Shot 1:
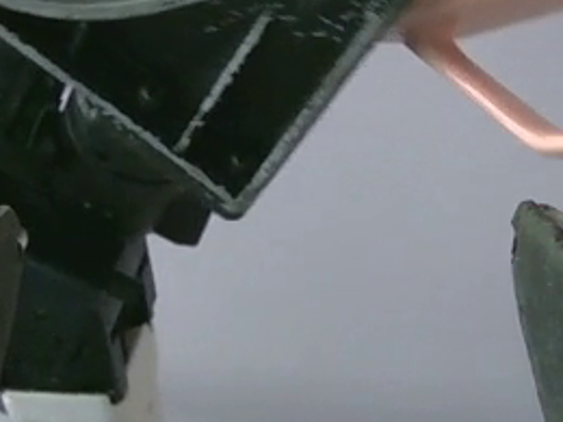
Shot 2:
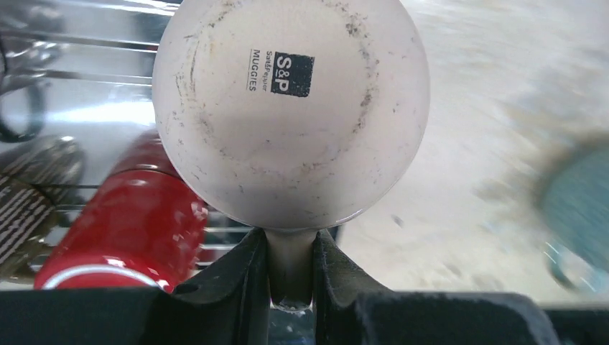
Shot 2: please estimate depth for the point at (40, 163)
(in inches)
8.5 inches
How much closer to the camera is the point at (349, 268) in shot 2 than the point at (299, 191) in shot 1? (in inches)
25.3 inches
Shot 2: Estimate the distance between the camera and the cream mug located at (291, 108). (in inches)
3.1 inches
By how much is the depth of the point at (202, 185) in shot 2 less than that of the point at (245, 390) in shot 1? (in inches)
27.8 inches
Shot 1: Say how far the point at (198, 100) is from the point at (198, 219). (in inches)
5.6 inches
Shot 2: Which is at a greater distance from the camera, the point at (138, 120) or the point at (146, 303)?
the point at (138, 120)
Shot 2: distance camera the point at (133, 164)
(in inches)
8.9 inches
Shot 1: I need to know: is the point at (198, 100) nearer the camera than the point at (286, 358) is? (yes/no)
yes
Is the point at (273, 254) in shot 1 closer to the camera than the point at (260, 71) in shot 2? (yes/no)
no
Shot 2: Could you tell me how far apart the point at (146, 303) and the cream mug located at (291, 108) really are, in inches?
2.3 inches
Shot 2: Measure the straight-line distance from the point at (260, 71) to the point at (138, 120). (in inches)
6.6 inches
